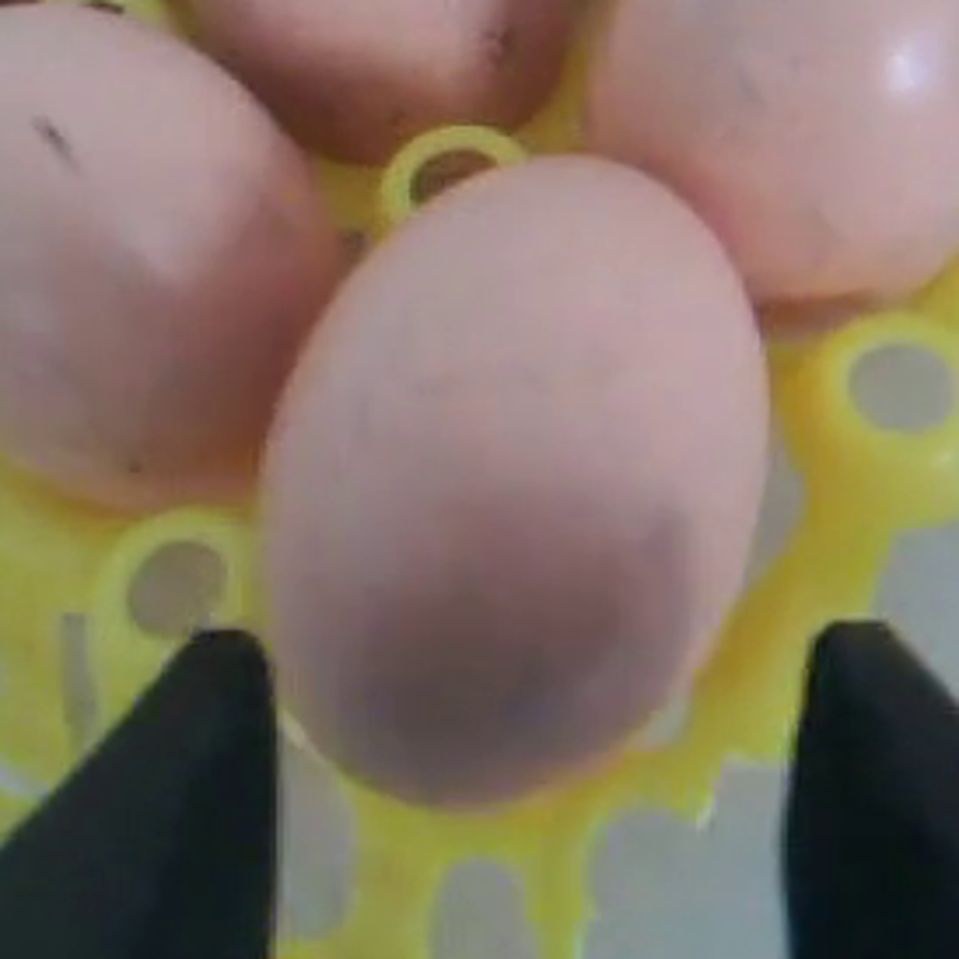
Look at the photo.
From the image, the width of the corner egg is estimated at 3.9cm.
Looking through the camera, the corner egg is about 12.3cm away.
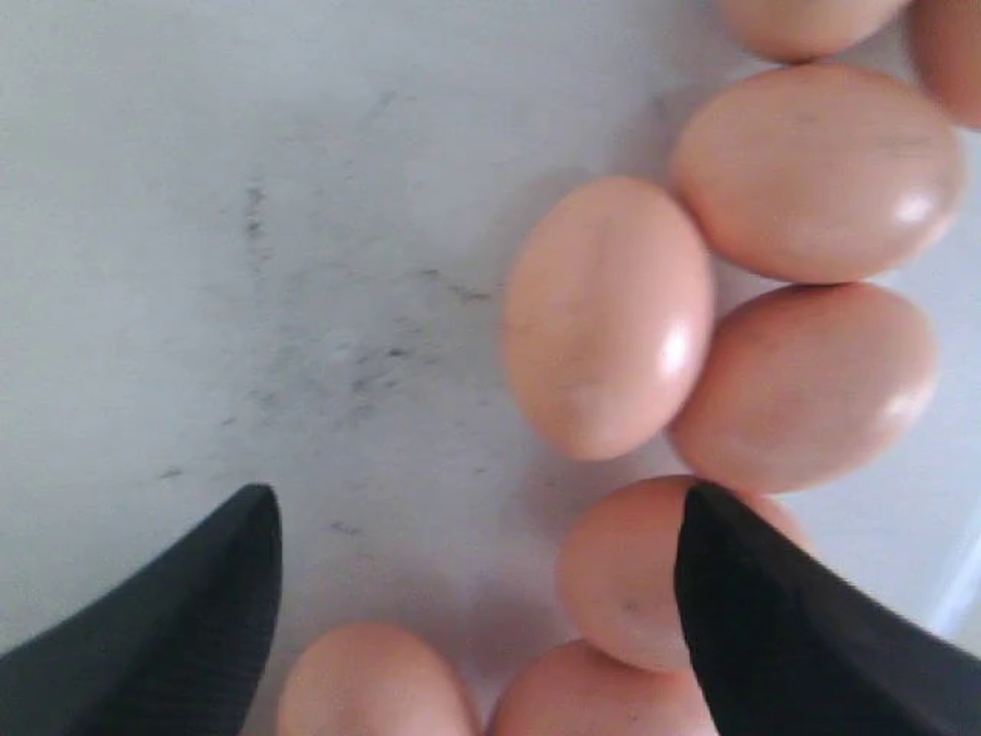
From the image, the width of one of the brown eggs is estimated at 4.0cm.
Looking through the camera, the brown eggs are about 13.5cm away.
